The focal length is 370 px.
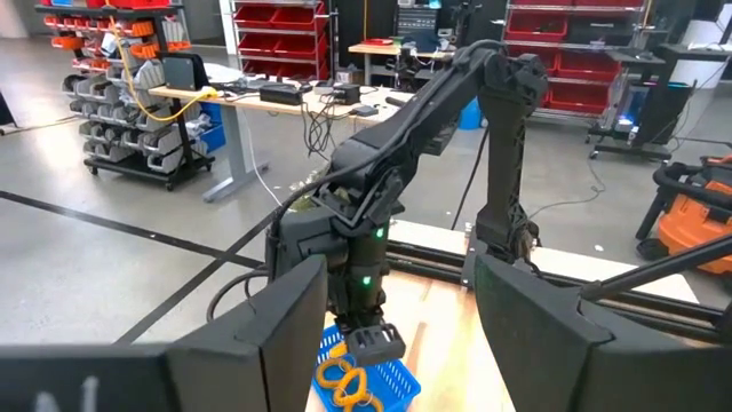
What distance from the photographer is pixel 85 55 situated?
9.191 feet

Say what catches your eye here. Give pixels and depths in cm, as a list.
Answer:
- blue basket [389, 378]: 50.3 cm

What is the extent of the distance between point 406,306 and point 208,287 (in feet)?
5.33

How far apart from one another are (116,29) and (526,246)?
9.055ft

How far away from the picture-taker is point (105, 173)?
3201 mm

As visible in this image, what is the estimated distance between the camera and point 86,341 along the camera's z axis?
165.4 centimetres

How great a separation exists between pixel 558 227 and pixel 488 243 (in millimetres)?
2147

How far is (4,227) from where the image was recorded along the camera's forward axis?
2.45 meters

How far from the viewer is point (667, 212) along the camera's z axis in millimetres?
2176

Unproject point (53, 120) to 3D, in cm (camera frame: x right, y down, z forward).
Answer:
(-358.1, -100.4, 415.1)

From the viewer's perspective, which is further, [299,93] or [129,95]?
[129,95]

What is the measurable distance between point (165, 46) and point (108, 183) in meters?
1.27

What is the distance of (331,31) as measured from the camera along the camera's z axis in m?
5.05

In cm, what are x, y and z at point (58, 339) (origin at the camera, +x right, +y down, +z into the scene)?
(-141.3, 59.2, 166.8)

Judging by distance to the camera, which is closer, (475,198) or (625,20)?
(475,198)

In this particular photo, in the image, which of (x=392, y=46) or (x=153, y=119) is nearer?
(x=153, y=119)

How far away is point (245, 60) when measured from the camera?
538.4 centimetres

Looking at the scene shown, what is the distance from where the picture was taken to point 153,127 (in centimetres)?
276.2
